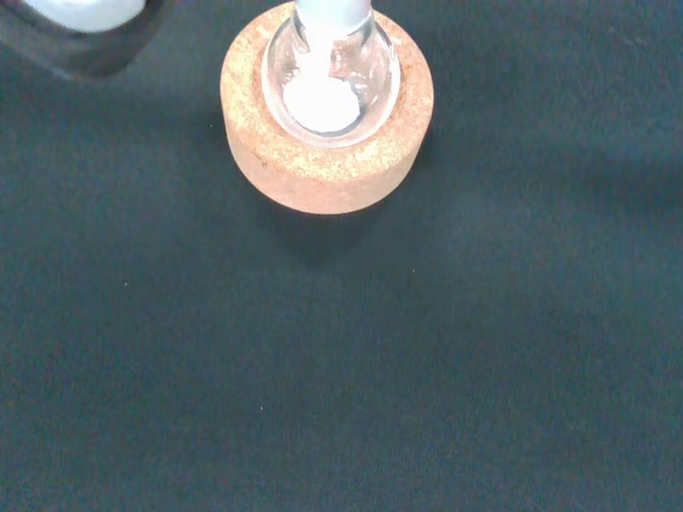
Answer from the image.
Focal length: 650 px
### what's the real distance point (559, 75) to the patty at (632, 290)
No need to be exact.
I don't see any patty in this image.

### Any idea how far point (564, 185) is from point (607, 451)? No need to be exact.
About 11 centimetres.

### Say the depth of the flask. No need to be exact.
About 22 centimetres.

